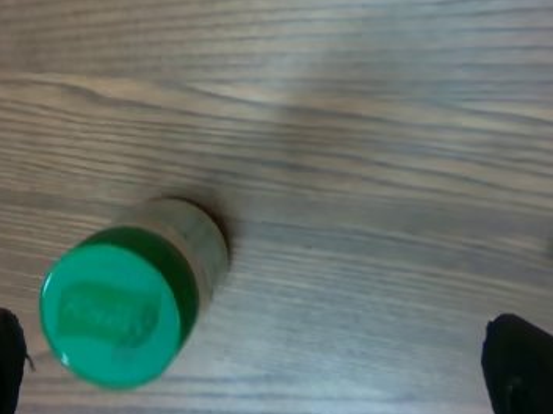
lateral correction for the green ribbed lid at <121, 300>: left
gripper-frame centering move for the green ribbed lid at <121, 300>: left: 5.7cm and down: 7.3cm
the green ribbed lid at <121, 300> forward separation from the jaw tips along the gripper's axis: 9.4cm
